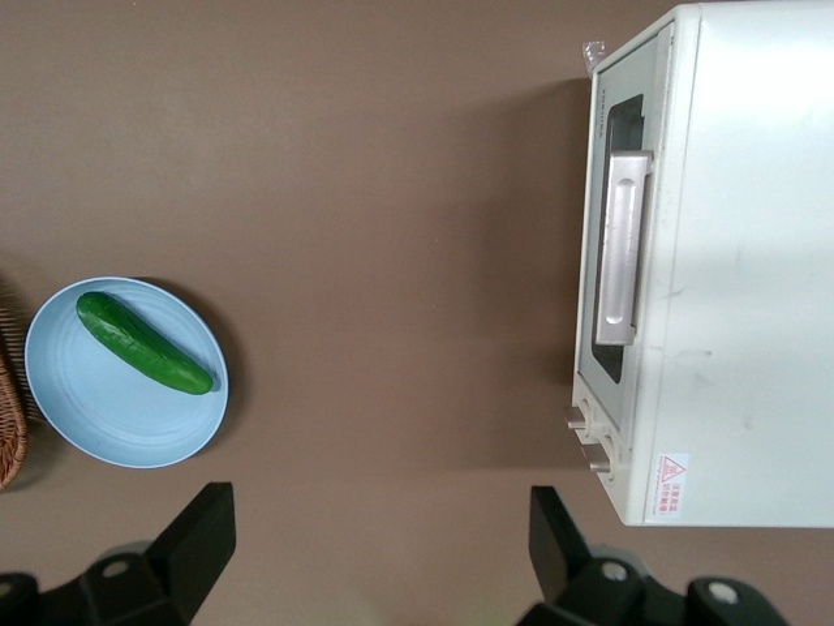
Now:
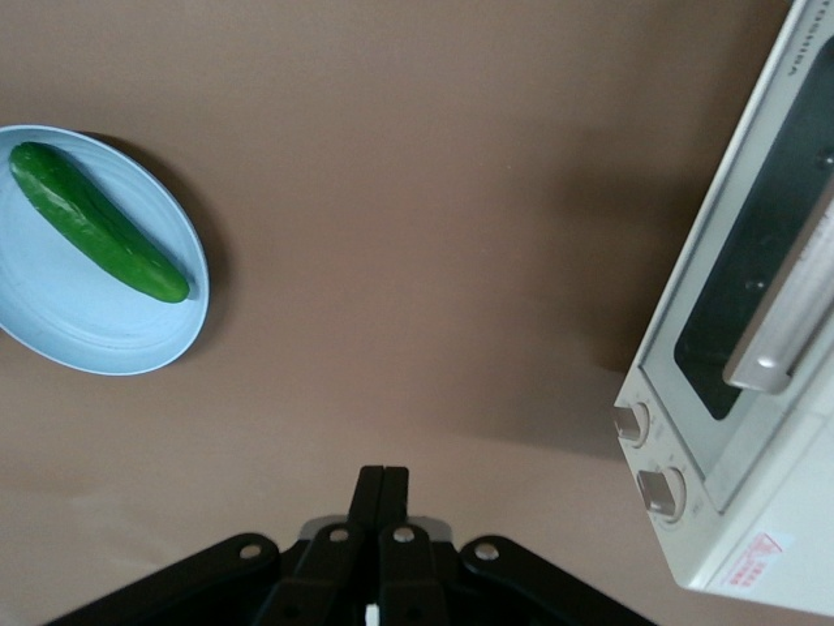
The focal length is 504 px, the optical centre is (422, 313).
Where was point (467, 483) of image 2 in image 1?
[473, 517]
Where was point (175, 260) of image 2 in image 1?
[199, 360]
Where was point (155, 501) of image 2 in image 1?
hidden
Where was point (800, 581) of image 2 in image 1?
[713, 495]
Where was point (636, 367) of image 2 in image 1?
[576, 373]
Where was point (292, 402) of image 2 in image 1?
[308, 468]
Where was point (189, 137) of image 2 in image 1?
[201, 266]
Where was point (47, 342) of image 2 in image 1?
[104, 449]
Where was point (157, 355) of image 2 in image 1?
[192, 443]
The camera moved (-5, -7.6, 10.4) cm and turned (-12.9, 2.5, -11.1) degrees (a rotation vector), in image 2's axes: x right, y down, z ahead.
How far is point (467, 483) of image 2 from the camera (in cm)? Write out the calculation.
In image 1: (473, 517)
Lens distortion: small
Without the rotation = (473, 517) rotated by (12.9, -2.5, 11.1) degrees = (421, 398)
Shift in y = 398 - 483 = -85 px
Pixels from centre = 398 - 313 = 85 px
Depth = (focal length * move down - pixels from centre * move ahead) / shift = (504 * (-7.6) - 85 * 10.4) / (-85) = (-3830.4 - 884) / (-85) = -4714.4 / (-85) = 55.5 cm
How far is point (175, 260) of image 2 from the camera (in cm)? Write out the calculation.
In image 1: (199, 360)
Lens distortion: small
Without the rotation = (199, 360) rotated by (12.9, -2.5, 11.1) degrees = (175, 199)
Shift in y = 199 - 260 = -61 px
Pixels from centre = 199 - 313 = -114 px
Depth = (focal length * move down - pixels from centre * move ahead) / shift = (504 * (-7.6) - (-114) * 10.4) / (-61) = (-3830.4 - (-1185.6)) / (-61) = -2644.8 / (-61) = 43.4 cm
